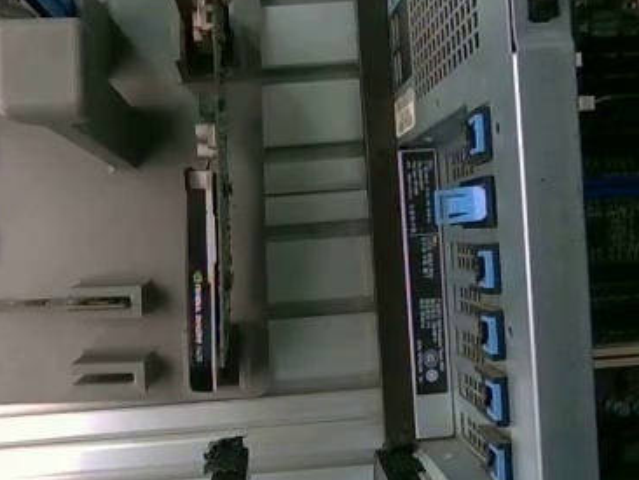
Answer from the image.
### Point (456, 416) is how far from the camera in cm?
33.9

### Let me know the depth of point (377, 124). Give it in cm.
34.0

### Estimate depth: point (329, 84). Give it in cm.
35.3

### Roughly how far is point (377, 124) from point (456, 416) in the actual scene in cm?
14.8

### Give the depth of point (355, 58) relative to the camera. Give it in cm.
35.4

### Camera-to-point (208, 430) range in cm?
35.0

